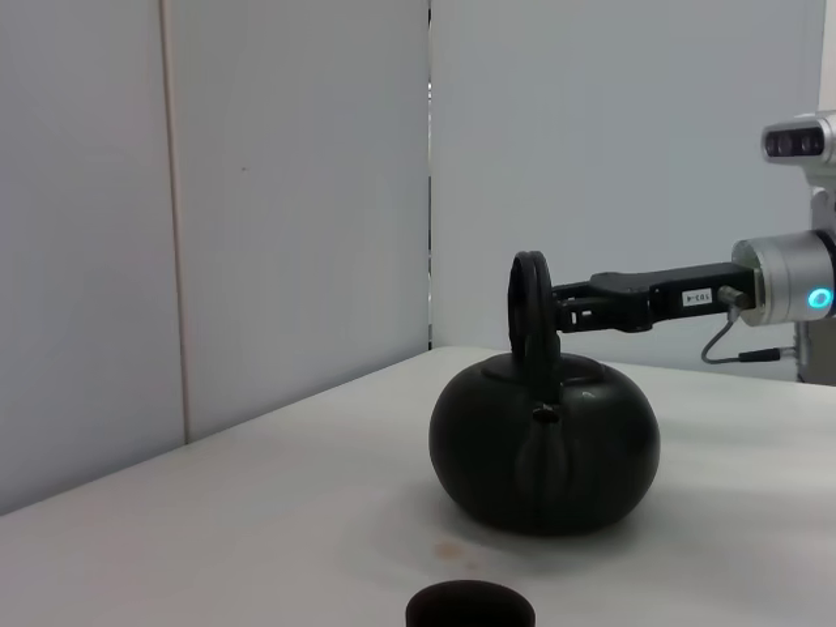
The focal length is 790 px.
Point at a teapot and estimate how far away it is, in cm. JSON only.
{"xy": [544, 434], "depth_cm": 42.0}
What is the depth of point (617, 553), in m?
0.424
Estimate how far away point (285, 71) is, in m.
0.683
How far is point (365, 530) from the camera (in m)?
0.454
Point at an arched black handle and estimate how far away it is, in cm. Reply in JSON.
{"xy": [532, 333], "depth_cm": 43.5}
